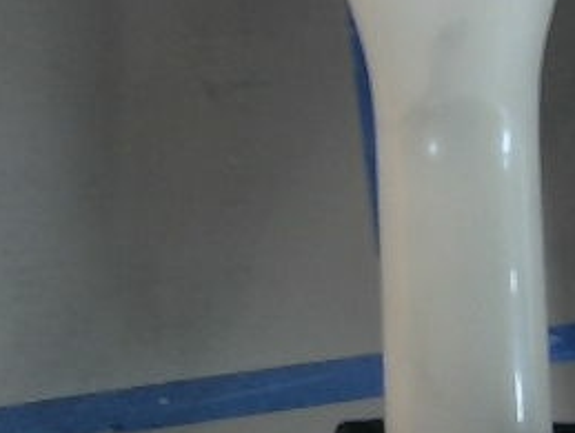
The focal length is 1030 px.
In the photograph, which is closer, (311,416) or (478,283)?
(478,283)

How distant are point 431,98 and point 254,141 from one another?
95mm

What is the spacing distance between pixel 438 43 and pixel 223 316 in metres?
0.11

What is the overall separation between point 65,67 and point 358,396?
0.321 feet

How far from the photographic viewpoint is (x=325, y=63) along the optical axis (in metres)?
0.23

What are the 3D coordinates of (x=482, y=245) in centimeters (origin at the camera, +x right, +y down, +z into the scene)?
(2.6, 0.4, 13.8)

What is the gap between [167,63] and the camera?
0.23 metres

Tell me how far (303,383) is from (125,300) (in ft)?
0.14

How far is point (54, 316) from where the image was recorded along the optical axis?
9.32 inches

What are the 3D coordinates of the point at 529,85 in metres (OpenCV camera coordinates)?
(0.034, -0.018, 0.141)

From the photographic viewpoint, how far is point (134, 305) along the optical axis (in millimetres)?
236

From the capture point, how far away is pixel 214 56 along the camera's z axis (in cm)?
22.6

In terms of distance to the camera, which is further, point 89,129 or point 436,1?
point 89,129

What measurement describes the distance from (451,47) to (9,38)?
4.87 inches

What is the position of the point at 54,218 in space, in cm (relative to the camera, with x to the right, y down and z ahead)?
(-5.1, 0.0, 23.3)

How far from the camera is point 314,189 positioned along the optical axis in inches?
9.05

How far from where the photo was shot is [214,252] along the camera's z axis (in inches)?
9.17

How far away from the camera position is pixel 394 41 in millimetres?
140

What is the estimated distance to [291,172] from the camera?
0.23 metres
